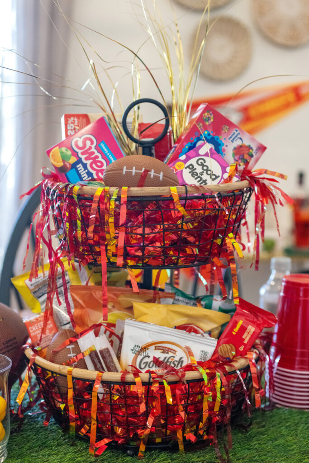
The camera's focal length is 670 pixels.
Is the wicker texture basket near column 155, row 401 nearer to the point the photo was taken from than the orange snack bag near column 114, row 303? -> yes
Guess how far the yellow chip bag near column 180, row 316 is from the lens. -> 107.3cm
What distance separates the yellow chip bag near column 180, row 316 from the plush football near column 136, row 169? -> 26.0cm
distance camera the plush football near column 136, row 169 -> 96.3cm
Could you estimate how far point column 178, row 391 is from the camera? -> 95.8cm
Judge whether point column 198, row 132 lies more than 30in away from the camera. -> yes
